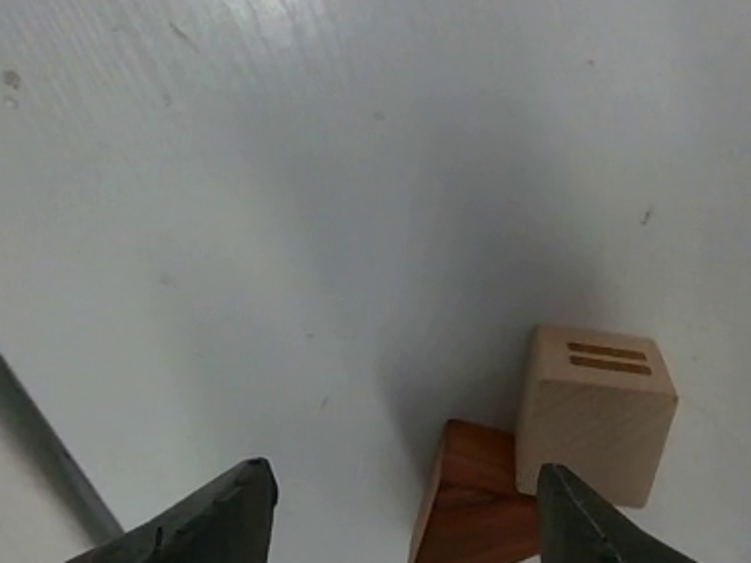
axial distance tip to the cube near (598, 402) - 2.4 cm.
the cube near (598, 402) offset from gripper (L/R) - Right: 4.1 cm.
